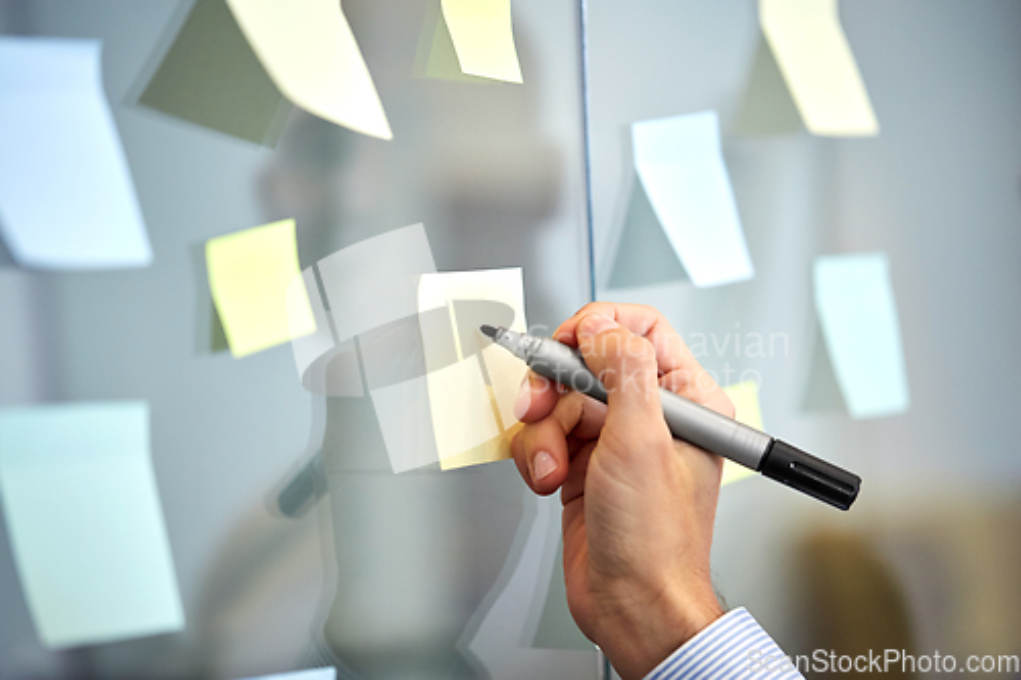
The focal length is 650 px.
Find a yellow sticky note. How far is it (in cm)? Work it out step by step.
Position in the image: (468, 376)
Edge pixels: (472, 464), (474, 272)
Apparent size = √((474 − 472)² + (464 − 272)²) = 192 px
Physical size ≈ 7.1 cm
Distance from the camera = focal length × physical size / apparent size = 650 × 7.1 / 192 = 24.0 cm
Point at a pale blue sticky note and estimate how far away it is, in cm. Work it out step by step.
Position in the image: (693, 195)
Edge pixels: (664, 119), (725, 282)
Apparent size = √((725 − 664)² + (282 − 119)²) = 174 px
Physical size ≈ 7.3 cm
Distance from the camera = focal length × physical size / apparent size = 650 × 7.3 / 174 = 27.3 cm
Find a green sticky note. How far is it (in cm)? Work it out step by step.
Position in the image: (862, 331)
Edge pixels: (844, 256), (881, 415)
Apparent size = √((881 − 844)² + (415 − 256)²) = 163 px
Physical size ≈ 7.2 cm
Distance from the camera = focal length × physical size / apparent size = 650 × 7.2 / 163 = 28.7 cm
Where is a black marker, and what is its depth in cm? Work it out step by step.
Position in the image: (693, 423)
Edge pixels: (480, 329), (856, 497)
Apparent size = √((856 − 480)² + (497 − 329)²) = 412 px
Physical size ≈ 13.6 cm
Distance from the camera = focal length × physical size / apparent size = 650 × 13.6 / 412 = 21.5 cm
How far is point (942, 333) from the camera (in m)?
0.291
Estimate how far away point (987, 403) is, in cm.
29.2
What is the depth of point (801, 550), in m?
0.278
